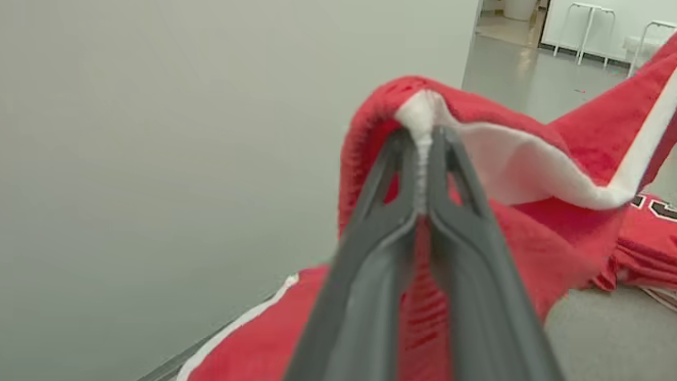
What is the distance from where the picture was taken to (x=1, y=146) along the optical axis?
0.432 m

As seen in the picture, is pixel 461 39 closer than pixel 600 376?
No

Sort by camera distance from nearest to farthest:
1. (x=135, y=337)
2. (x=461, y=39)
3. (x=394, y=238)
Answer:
(x=394, y=238) < (x=135, y=337) < (x=461, y=39)

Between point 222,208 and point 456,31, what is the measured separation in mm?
588

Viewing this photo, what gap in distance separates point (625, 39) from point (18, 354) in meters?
3.551

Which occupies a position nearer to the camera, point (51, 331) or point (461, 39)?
point (51, 331)

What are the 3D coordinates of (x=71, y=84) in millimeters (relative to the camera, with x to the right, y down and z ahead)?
(-230, -93, 452)

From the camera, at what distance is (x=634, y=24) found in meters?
2.970

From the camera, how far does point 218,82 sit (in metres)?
0.567

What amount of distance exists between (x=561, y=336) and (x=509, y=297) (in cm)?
31.1

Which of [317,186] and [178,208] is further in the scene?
[317,186]

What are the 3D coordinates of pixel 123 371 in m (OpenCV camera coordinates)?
(-0.243, 0.204, 0.634)

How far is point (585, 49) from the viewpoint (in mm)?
3211

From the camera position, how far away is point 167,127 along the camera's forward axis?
1.781 ft

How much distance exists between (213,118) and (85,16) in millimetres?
179

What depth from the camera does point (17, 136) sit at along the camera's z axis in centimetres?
43.9

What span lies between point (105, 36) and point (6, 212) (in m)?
0.171

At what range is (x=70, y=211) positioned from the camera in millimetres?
502

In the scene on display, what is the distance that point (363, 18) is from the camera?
2.351 ft

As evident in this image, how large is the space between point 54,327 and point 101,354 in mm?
76

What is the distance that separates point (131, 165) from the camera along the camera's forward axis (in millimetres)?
529

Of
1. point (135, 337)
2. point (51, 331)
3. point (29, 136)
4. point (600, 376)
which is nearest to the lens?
point (600, 376)

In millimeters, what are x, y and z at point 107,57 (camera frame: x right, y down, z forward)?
(-208, -121, 465)
